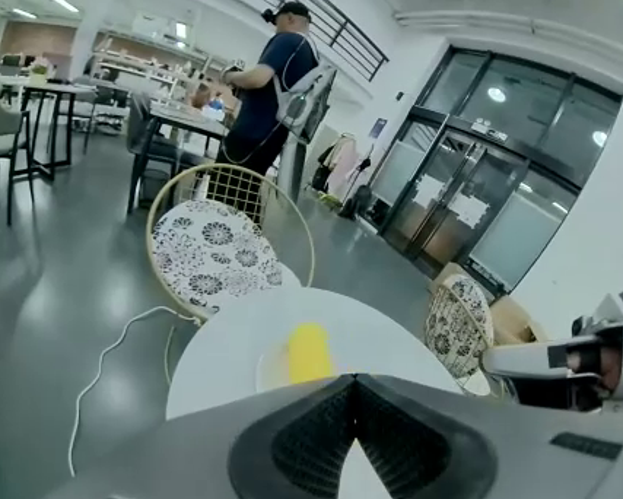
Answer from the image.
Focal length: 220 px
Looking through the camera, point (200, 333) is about 26.4 cm away.
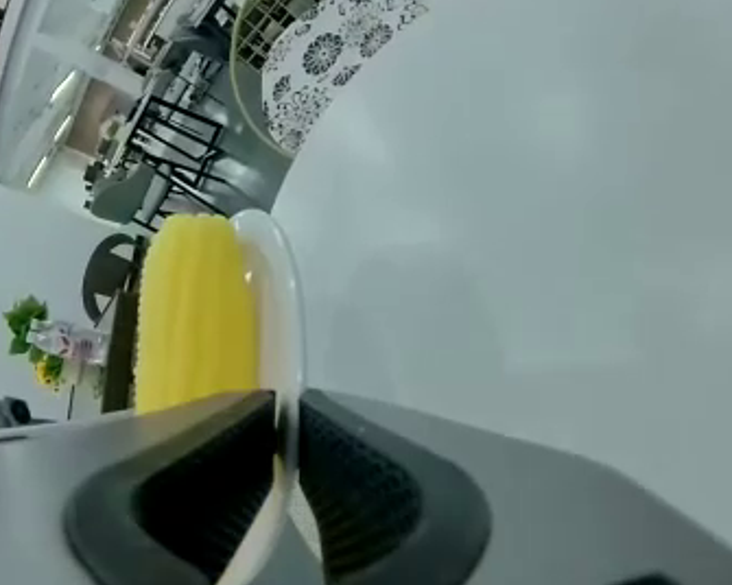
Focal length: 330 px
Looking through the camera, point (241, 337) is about 12.4 cm away.
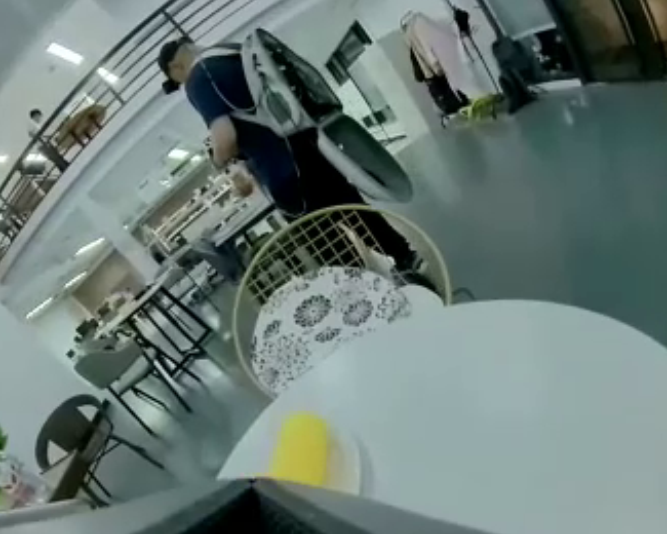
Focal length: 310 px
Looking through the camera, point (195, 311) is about 346.0 cm away.
